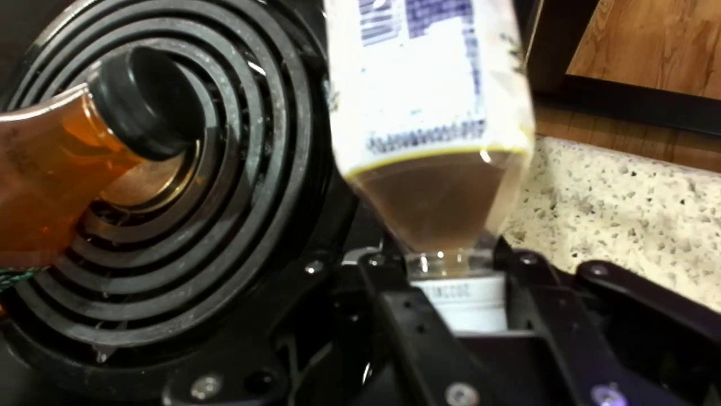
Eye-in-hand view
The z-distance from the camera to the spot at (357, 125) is 12 cm.
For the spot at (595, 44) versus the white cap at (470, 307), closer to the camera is the white cap at (470, 307).
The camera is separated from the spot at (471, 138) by 11 cm.
